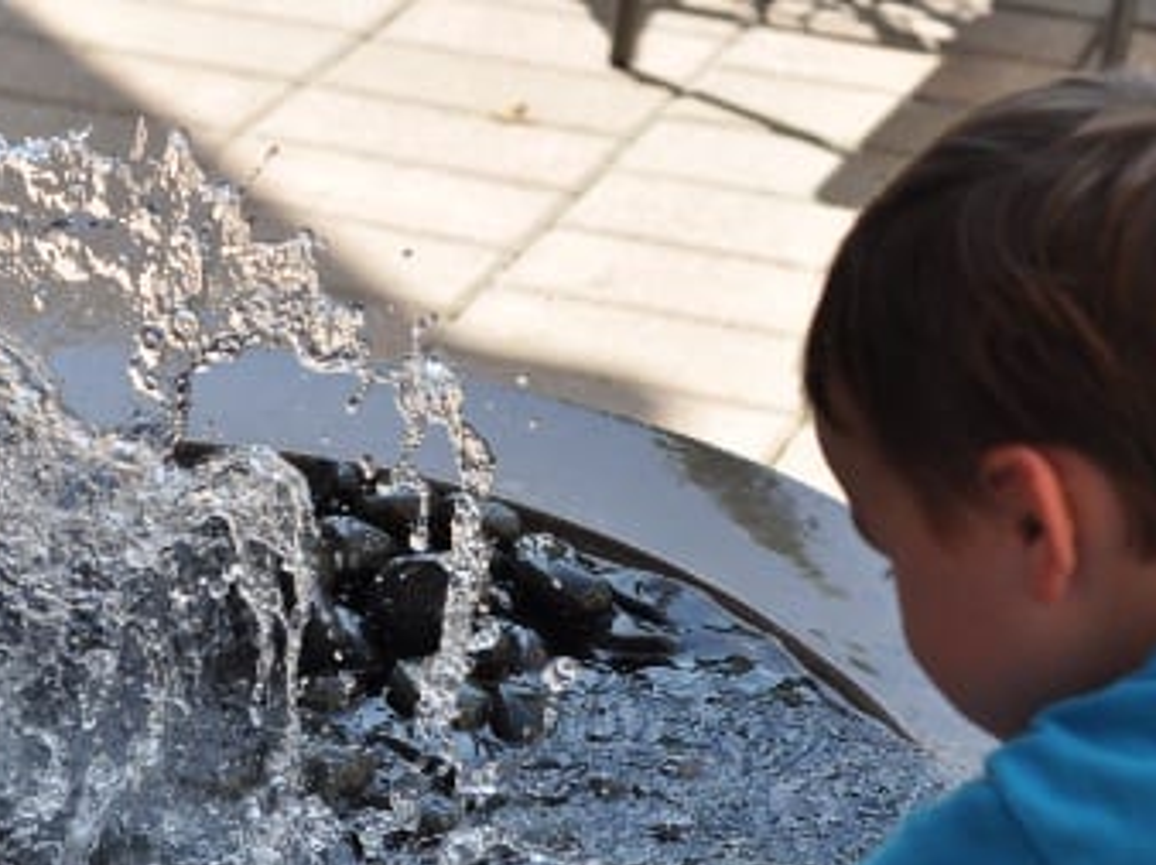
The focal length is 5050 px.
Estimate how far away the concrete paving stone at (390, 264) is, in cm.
717.7
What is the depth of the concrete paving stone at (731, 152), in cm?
800.4
